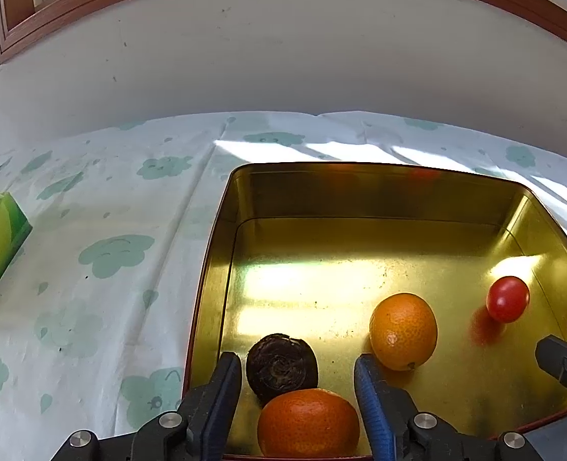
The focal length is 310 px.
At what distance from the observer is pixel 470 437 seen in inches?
2.37

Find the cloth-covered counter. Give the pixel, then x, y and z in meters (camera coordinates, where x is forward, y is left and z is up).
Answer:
[56,321], at (0.173, 0.163, -0.057)

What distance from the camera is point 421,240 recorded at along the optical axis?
219 mm

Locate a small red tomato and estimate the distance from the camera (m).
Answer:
[508, 299], 0.149 m

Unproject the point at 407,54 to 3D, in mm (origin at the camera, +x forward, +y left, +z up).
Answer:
(438, -200, 305)

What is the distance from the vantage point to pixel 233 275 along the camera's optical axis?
0.20 m

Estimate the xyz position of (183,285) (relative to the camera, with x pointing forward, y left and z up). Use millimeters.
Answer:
(195, 66, -34)

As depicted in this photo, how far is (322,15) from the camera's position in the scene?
0.41 m

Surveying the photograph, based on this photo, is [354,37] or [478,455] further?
[354,37]

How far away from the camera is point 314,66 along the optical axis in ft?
1.56

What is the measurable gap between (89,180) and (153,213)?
13.8cm

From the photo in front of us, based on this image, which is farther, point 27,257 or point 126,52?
point 126,52

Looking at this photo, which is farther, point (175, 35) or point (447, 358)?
point (175, 35)

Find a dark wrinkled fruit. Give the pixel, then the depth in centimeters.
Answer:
[282, 367], 12.8 centimeters

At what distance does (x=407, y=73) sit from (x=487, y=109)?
17.4cm

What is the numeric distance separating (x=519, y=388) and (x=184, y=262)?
23.6cm

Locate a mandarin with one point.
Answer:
(308, 423)

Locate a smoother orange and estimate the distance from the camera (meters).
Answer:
(404, 332), 0.133 meters

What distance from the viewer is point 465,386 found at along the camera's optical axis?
13.5 centimetres

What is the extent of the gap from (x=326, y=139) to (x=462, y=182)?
173mm

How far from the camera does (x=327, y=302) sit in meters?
0.18

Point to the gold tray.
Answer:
(213, 301)

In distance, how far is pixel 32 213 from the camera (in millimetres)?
279
